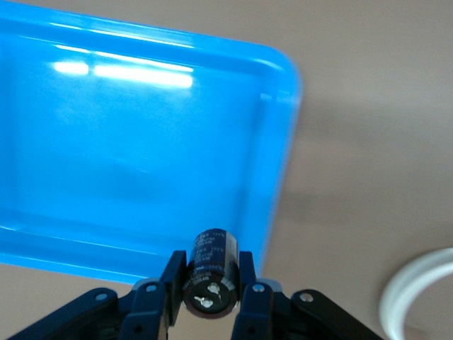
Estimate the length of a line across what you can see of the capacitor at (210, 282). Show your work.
Real size ≈ 4.9 cm
Endpoints: (210, 229), (210, 314)
Size in pixels = 314 - 229 = 85 px
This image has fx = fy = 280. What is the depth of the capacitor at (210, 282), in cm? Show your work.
Distance from the camera = focal length × real size / size in pixels = 280 × 4.9 / 85 = 16.1 cm
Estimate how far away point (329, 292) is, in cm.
33.7
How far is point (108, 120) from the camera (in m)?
0.28
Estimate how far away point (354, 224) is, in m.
0.31
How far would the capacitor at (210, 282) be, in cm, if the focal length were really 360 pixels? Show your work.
Distance from the camera = focal length × real size / size in pixels = 360 × 4.9 / 85 = 20.8 cm
